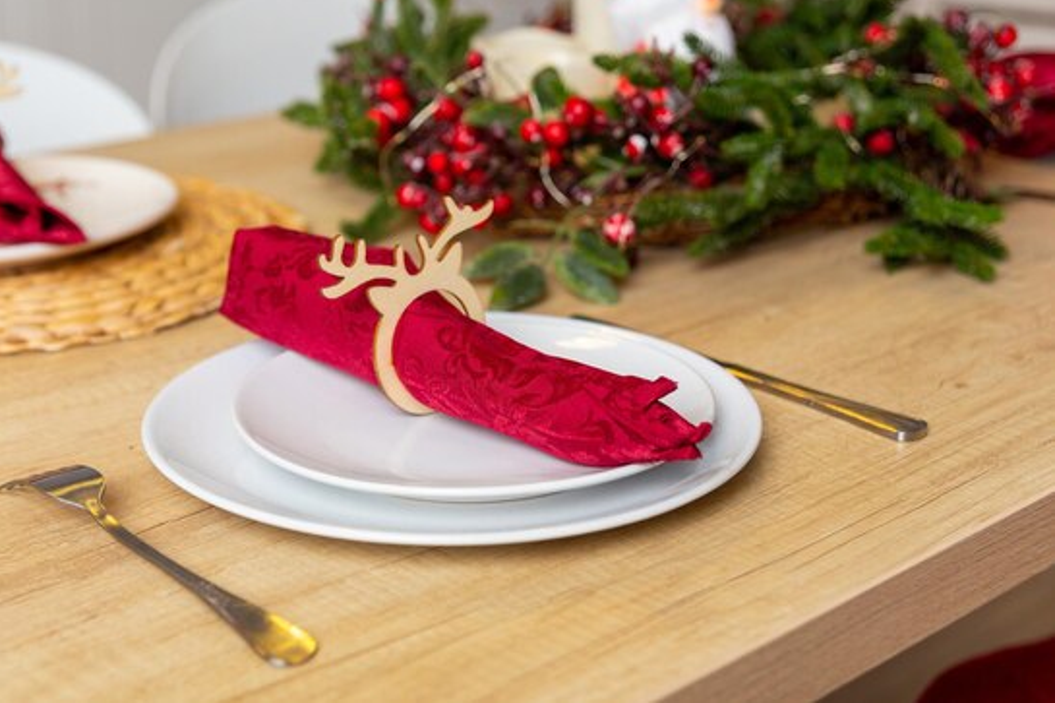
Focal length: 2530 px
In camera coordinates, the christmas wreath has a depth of 146.4 cm.
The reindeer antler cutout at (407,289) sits 114.5 cm from the camera.
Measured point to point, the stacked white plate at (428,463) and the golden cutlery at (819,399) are 21.2 cm apart.
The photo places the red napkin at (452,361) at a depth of 112.1 cm.
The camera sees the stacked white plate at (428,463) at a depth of 109.2 cm.
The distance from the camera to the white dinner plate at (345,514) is 106.4 cm.
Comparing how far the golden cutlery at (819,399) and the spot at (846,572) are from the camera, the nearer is the spot at (846,572).
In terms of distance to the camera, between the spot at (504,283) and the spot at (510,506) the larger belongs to the spot at (504,283).
